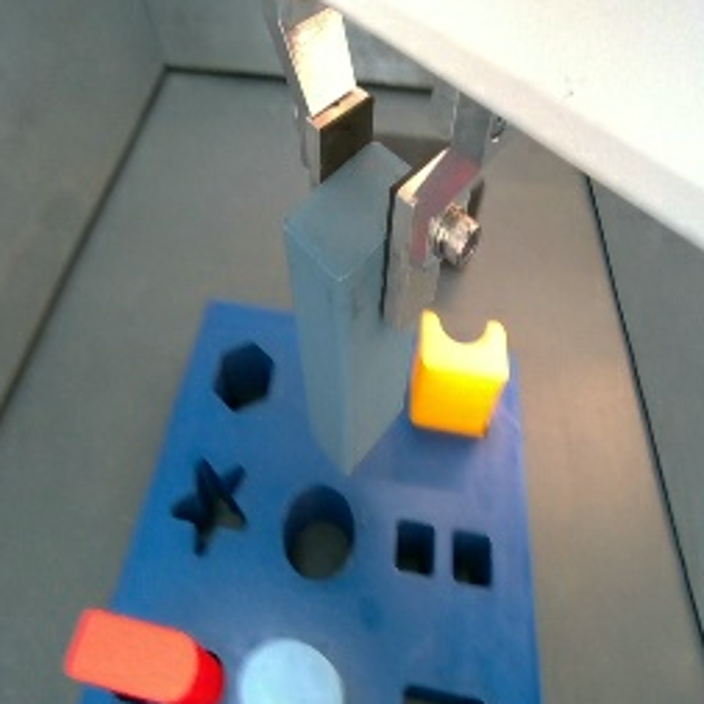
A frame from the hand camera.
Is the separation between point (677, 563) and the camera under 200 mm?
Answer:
no
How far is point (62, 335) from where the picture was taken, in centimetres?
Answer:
around 36.9 cm
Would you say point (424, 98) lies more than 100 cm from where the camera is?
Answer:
no
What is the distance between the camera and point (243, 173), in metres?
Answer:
around 0.471 m
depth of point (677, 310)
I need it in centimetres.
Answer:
around 36.3 cm
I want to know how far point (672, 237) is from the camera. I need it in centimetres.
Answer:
around 38.9 cm
